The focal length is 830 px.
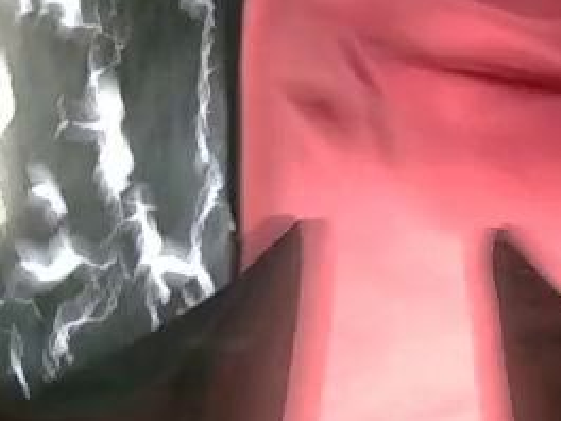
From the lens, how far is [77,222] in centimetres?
23.7

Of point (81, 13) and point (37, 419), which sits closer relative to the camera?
point (37, 419)

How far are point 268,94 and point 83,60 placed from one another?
4.7 cm

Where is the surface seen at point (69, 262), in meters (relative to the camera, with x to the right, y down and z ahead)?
(-0.057, 0.014, 0.242)

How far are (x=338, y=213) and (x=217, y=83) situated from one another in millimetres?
48

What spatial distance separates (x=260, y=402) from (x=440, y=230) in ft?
0.448

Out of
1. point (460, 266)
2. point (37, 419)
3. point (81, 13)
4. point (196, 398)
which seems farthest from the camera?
point (460, 266)

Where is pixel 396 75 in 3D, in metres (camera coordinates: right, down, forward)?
(0.030, -0.035, 0.213)

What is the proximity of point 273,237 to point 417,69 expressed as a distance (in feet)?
0.207

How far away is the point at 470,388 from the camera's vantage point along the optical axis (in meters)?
0.256

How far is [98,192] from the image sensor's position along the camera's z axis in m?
0.234

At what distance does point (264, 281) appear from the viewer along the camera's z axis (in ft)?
0.366

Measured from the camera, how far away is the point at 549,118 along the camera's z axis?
0.219m

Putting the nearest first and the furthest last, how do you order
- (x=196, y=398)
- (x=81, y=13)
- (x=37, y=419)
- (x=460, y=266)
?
1. (x=37, y=419)
2. (x=196, y=398)
3. (x=81, y=13)
4. (x=460, y=266)

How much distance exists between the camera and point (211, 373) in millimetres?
83

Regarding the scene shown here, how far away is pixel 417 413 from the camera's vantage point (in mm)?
260

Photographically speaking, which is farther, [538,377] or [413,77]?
[413,77]

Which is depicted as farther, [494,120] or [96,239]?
[96,239]

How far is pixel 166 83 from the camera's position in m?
0.222

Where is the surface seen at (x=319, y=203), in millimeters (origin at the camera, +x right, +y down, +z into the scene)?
(11, -2, 229)

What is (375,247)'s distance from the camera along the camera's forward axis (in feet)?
0.771

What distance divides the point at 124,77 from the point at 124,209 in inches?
1.49
